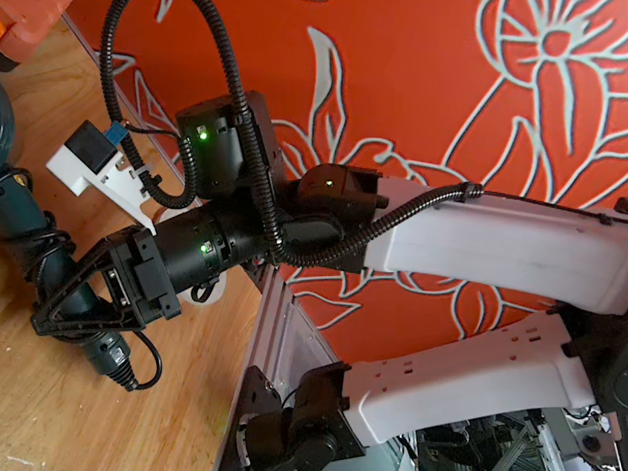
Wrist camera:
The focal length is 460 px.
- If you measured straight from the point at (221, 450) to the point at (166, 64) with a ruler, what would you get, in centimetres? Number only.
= 48.3
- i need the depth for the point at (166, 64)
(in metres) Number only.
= 0.635
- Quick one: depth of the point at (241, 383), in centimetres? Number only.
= 56.7
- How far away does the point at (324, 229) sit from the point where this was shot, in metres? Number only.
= 0.358
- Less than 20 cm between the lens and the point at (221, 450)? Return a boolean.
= False
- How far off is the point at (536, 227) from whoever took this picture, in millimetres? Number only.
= 365
